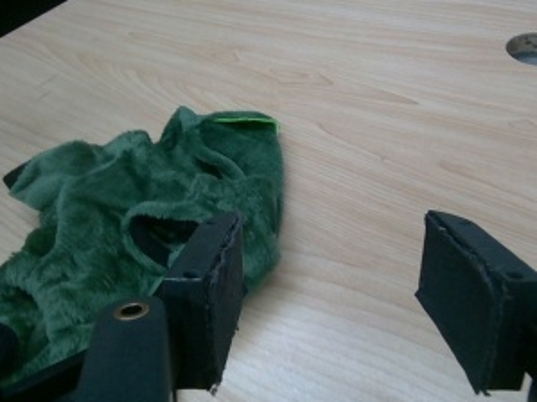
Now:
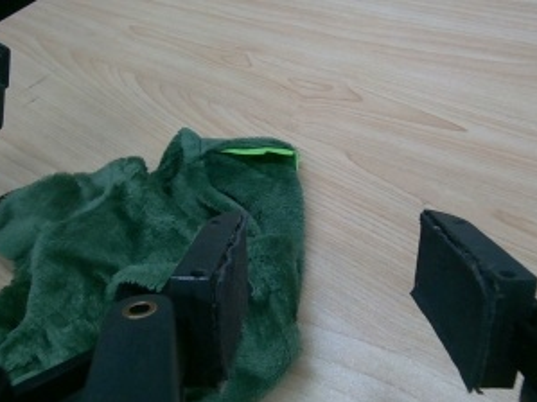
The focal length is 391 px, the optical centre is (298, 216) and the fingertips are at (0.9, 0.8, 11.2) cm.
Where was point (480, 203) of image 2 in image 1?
[428, 156]
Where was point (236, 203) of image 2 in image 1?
[226, 157]
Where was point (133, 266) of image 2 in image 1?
[143, 203]
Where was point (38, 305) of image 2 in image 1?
[66, 235]
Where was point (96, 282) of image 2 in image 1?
[112, 218]
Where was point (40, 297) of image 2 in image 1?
[67, 228]
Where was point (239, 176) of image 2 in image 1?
[229, 138]
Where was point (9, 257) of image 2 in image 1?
[37, 207]
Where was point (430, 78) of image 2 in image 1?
[389, 65]
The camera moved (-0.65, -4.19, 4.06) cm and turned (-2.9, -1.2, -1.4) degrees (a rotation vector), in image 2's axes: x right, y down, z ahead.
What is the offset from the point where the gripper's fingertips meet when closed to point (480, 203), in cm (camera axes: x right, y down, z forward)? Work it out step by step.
Same point in image 1: (428, 156)
Lens distortion: small
Without the rotation = (428, 156) rotated by (2.9, 1.2, 1.4) degrees = (440, 138)
Shift in y = 138 - 203 = -65 px
Pixels from centre = 138 - 216 = -78 px
Depth = (focal length * move down - pixels from centre * move ahead) / shift = (391 * (-4.19) - (-78) * 4.06) / (-65) = (-1638.29 - (-316.68)) / (-65) = -1321.61 / (-65) = 20.3 cm
Right of the camera = (x - centre x) * depth / focal length = (480 - 298) * 20.3 / 391 = 9.4 cm
Down from the camera = (y - centre y) * depth / focal length = (203 - 216) * 20.3 / 391 = -0.7 cm
Offset = (right, down, depth) - fingertips = (9.4, -0.7, 20.3) - (0.9, 0.8, 11.2) = (8.5, -1.5, 9.1) cm
Between the fingers? no
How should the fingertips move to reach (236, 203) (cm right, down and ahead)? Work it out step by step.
Same point in image 1: (226, 157)
Lens distortion: small
Without the rotation = (226, 157) rotated by (2.9, 1.2, 1.4) degrees = (236, 135)
Shift in y = 135 - 203 = -68 px
Pixels from centre = 135 - 216 = -81 px
Depth = (focal length * move down - pixels from centre * move ahead) / shift = (391 * (-4.19) - (-81) * 4.06) / (-68) = (-1638.29 - (-328.86)) / (-68) = -1309.43 / (-68) = 19.3 cm
Right of the camera = (x - centre x) * depth / focal length = (236 - 298) * 19.3 / 391 = -3.1 cm
Down from the camera = (y - centre y) * depth / focal length = (203 - 216) * 19.3 / 391 = -0.6 cm
Offset = (right, down, depth) - fingertips = (-3.1, -0.6, 19.3) - (0.9, 0.8, 11.2) = (-4.0, -1.4, 8.1) cm
Between the fingers? no
